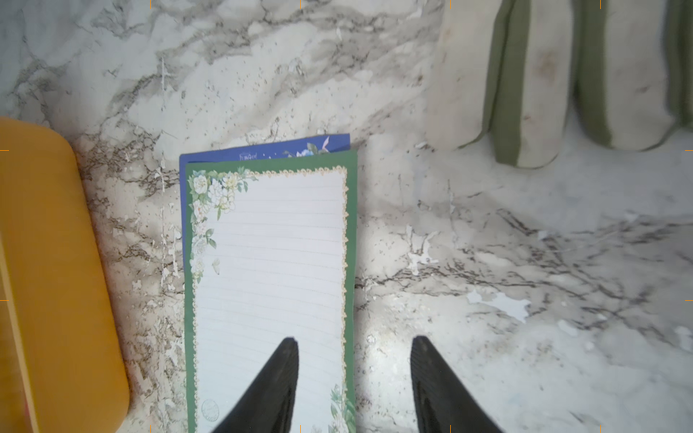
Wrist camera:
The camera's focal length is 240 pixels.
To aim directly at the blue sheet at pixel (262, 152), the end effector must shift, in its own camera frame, up.
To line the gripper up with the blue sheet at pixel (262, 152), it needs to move 0.07 m to the left.
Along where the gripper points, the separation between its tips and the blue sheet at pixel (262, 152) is 0.14 m.
